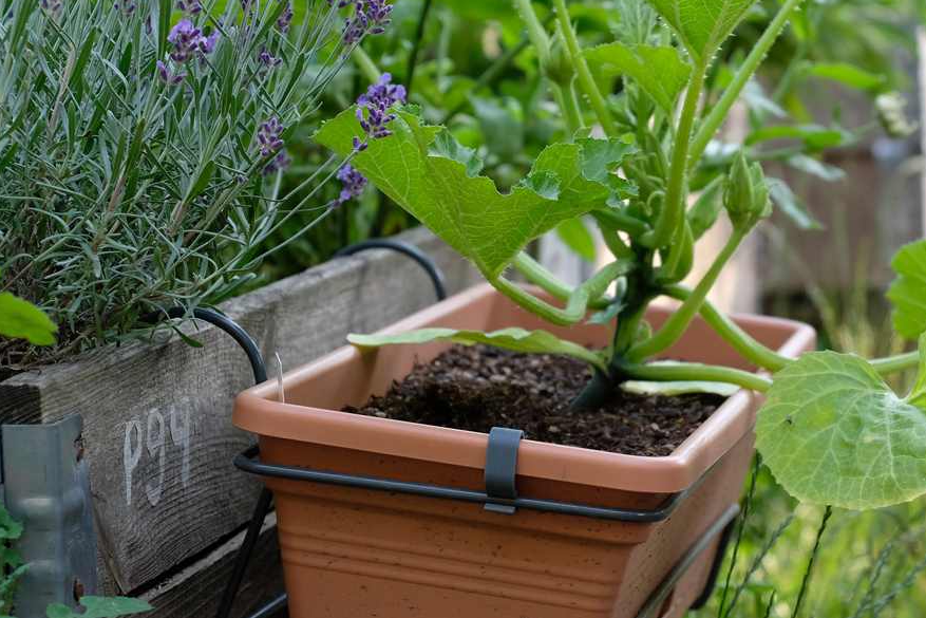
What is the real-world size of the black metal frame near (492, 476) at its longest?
The true length of the black metal frame near (492, 476), not its pixel size, is 396 millimetres.
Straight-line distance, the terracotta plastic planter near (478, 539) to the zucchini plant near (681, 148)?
The terracotta plastic planter near (478, 539) and the zucchini plant near (681, 148) are 296 millimetres apart.
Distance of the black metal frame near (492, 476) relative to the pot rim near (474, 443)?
The vector from the pot rim near (474, 443) to the black metal frame near (492, 476) has a length of 25 millimetres.
